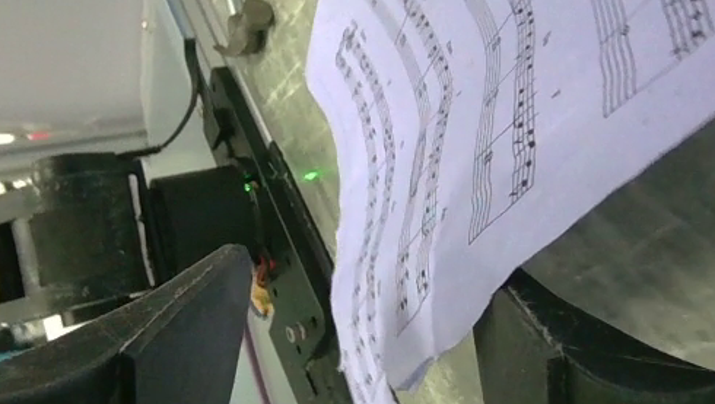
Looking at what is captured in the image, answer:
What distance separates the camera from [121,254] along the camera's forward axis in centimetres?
33.2

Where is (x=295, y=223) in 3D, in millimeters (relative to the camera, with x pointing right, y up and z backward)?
(-36, -12, -371)

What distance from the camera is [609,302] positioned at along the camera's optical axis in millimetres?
181

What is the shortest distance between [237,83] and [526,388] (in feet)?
1.188

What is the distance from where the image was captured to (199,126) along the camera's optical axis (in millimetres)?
498

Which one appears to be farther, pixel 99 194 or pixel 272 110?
pixel 272 110

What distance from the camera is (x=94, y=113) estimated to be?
2.342ft

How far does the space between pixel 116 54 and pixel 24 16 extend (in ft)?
0.317

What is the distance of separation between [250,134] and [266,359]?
0.573ft

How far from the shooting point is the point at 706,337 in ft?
0.509

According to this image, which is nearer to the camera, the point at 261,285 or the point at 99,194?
the point at 99,194

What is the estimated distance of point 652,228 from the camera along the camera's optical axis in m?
0.163

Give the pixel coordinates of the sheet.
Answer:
[514, 50]

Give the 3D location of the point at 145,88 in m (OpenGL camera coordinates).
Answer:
(-0.226, 0.122, -0.681)

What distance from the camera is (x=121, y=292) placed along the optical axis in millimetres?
330

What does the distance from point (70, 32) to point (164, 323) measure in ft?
1.934

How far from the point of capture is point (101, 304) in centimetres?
32.9
